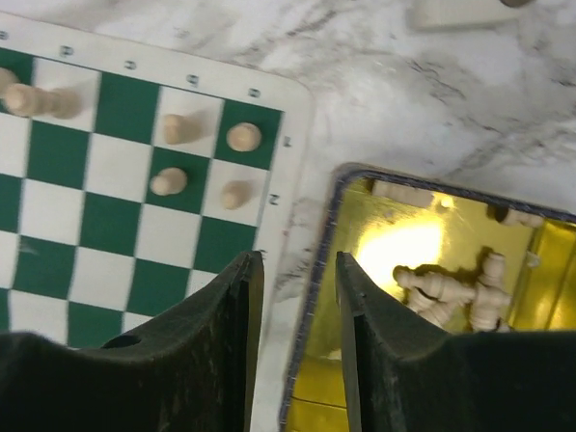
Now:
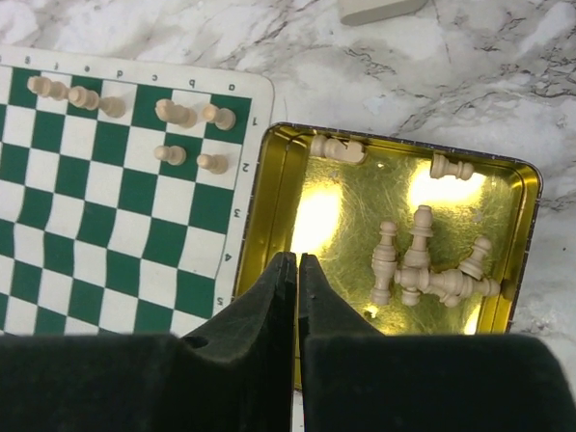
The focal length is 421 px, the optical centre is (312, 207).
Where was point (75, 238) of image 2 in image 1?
[10, 288]
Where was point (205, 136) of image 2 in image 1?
[214, 156]
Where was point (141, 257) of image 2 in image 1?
[124, 310]
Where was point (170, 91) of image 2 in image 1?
[157, 87]
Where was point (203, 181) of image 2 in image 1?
[212, 214]
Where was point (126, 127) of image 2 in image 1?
[85, 134]
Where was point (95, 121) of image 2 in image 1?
[26, 121]
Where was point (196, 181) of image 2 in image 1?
[202, 214]
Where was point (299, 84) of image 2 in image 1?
[347, 98]
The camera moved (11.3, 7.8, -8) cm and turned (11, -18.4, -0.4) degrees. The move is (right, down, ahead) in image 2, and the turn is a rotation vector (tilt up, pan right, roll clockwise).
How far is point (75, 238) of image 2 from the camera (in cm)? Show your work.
In image 1: (10, 288)
Lens distortion: small
Corrected for the turn = (10, 288) rotated by (-11, 18.4, 0.4) degrees = (171, 355)
Shift in y = 355 - 238 = 117 px
Pixels from centre = 355 - 207 = 148 px
Depth = (focal length × move down - pixels from centre × move ahead) / shift = (421 × 7.8 - 148 × (-8)) / 117 = (3283.8 - (-1184)) / 117 = 4467.8 / 117 = 38.2 cm
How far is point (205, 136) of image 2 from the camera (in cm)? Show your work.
In image 1: (214, 156)
Lens distortion: small
Corrected for the turn = (214, 156) rotated by (-11, 18.4, 0.4) degrees = (352, 238)
Shift in x = 352 - 205 = 147 px
Pixels from centre = 352 - 312 = 40 px
Depth = (focal length × move right - pixels from centre × move ahead) / shift = (421 × 11.3 - 40 × (-8)) / 147 = (4757.3 - (-320)) / 147 = 5077.3 / 147 = 34.5 cm
